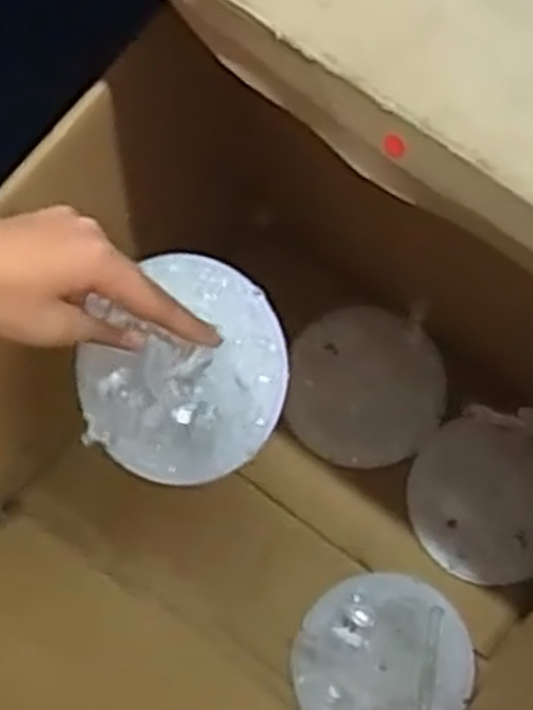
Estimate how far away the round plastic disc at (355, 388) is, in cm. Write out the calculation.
Edge pixels: (364, 305), (364, 470)
Physical size ~ 12.9 cm
Apparent size = 470 - 305 = 165 px
Focal length ~ 1010 px
Distance = focal length * physical size / apparent size = 1010 * 12.9 / 165 = 79.0 cm
